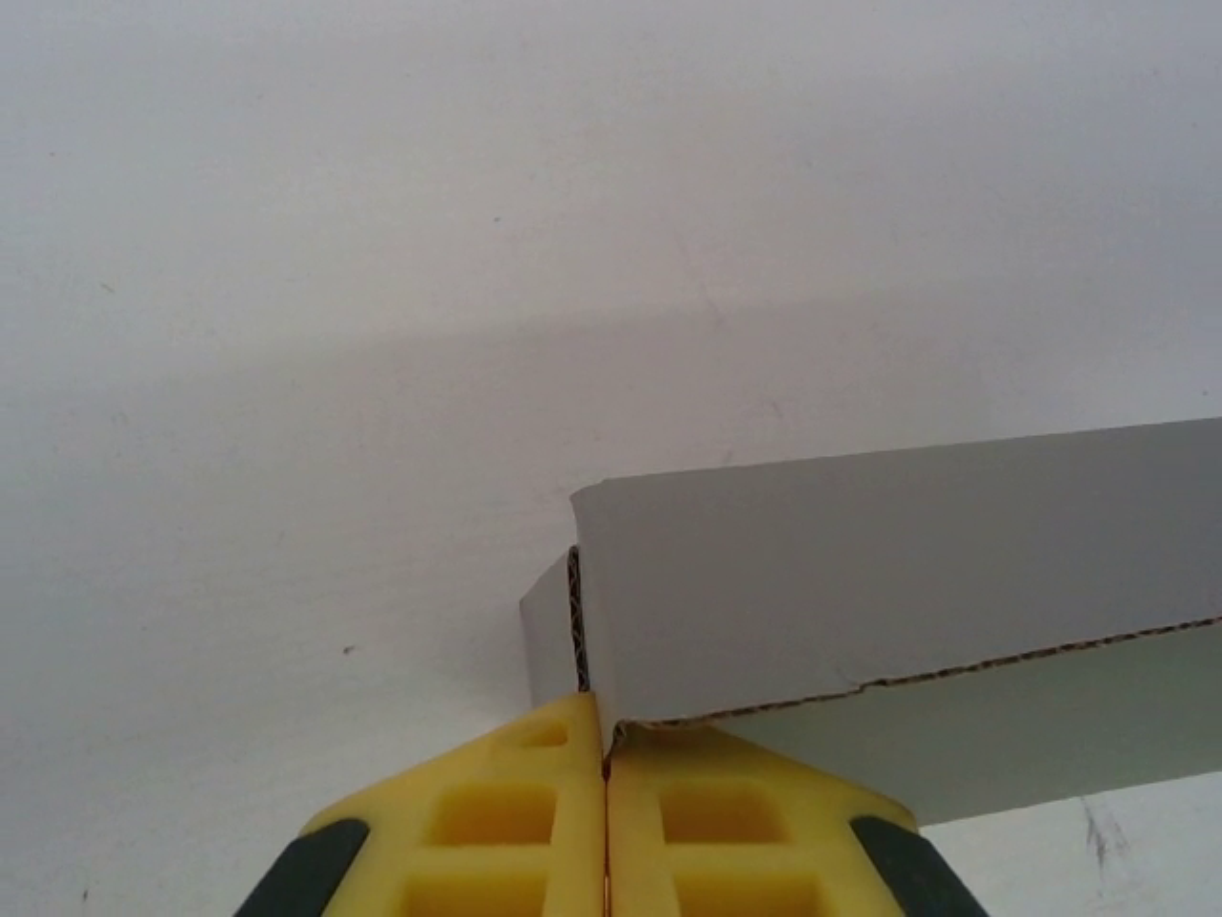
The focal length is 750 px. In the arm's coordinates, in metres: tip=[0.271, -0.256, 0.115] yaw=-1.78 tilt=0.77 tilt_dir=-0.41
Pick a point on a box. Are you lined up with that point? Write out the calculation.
Box: at (969, 629)
Spot straight below the gripper: (542, 708)
Offset right in the image: about 0.039 m
Offset up in the image: about 0.012 m
Image right, in the arm's axes = (cos(yaw), sin(yaw)) = (cos(-1.78), sin(-1.78)) = (-0.208, -0.978)
Image up, in the arm's axes = (-sin(yaw), cos(yaw)) = (0.978, -0.208)
Move = offset right * image right + offset up * image up = 0.039 * (-0.208, -0.978) + 0.012 * (0.978, -0.208) = (0.004, -0.041) m
Target = tip + move = (0.271, -0.256) + (0.004, -0.041) = (0.275, -0.297) m
Distance to move = sqrt(0.004^2 + (-0.041)^2) = 0.041 m
Lined up (within 0.02 m)? 0.041 >= 0.02, so no
